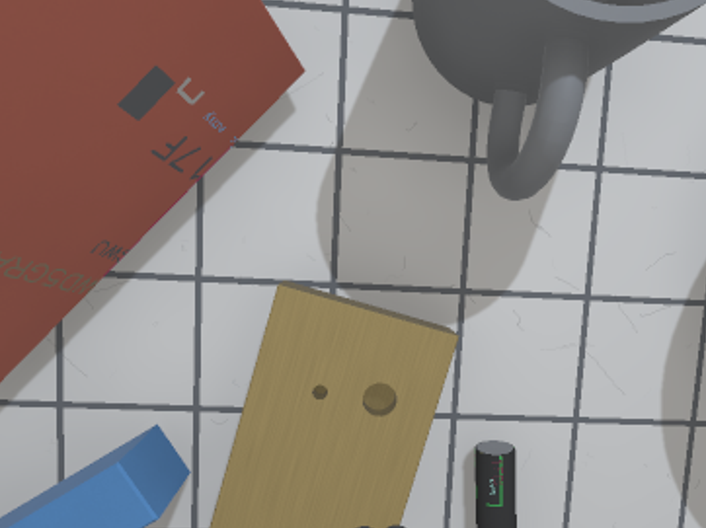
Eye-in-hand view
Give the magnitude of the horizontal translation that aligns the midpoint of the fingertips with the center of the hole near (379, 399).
0.014 m
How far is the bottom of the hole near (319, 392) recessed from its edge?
0.007 m
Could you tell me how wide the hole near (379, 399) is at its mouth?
0.011 m
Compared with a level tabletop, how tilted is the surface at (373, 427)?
0°
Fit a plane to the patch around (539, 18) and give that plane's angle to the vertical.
0°
